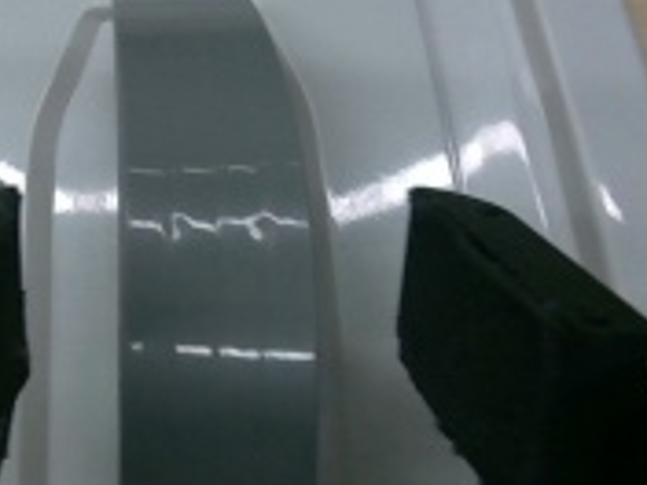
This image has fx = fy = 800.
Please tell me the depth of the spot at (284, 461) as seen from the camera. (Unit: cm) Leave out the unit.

9.9

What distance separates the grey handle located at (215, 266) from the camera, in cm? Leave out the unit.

10.1

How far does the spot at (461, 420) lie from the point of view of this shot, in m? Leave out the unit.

0.092

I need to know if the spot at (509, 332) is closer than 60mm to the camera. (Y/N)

N

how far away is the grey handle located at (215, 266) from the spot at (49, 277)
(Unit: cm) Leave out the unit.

5.2

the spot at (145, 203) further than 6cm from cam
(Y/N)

Y

